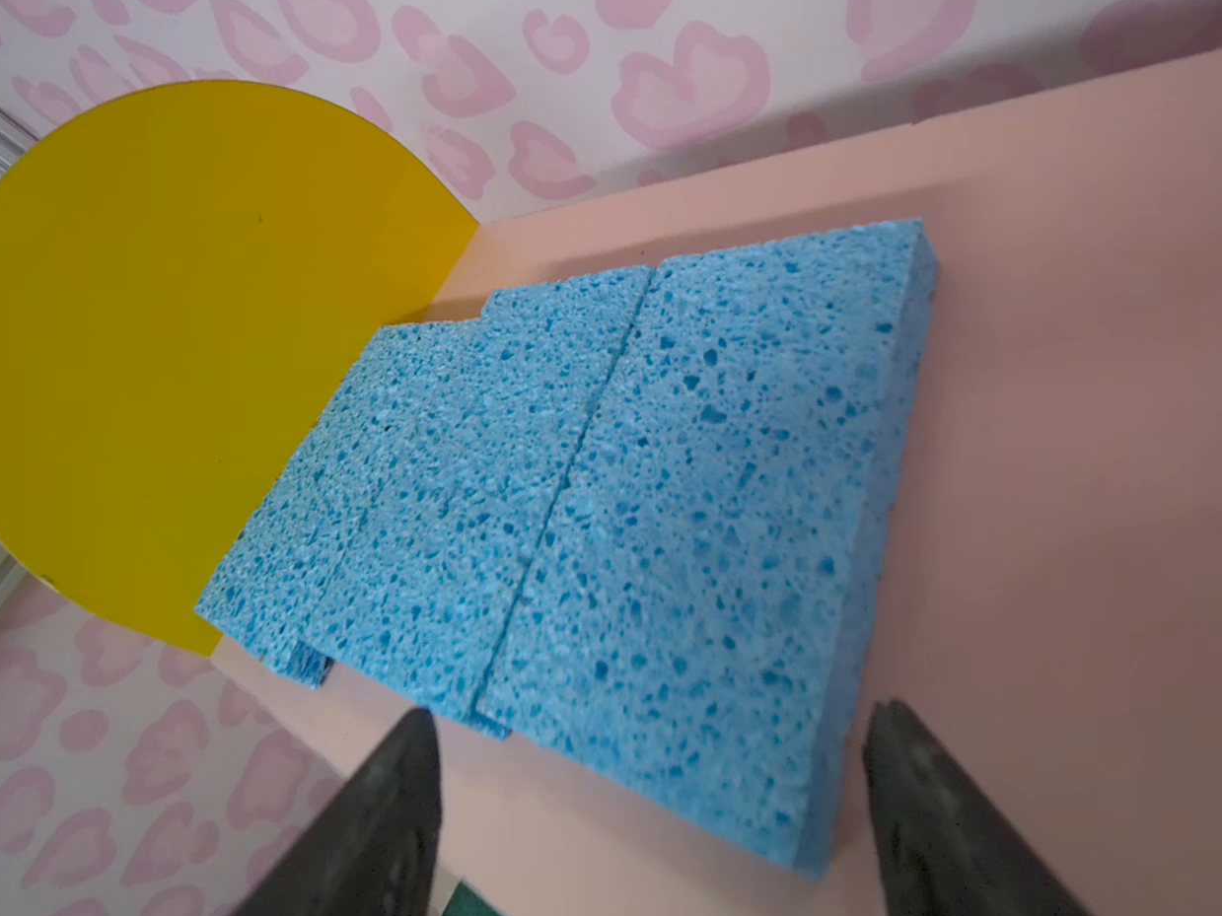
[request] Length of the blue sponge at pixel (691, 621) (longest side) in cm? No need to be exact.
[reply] 12 cm
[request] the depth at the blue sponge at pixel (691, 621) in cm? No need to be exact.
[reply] 13 cm
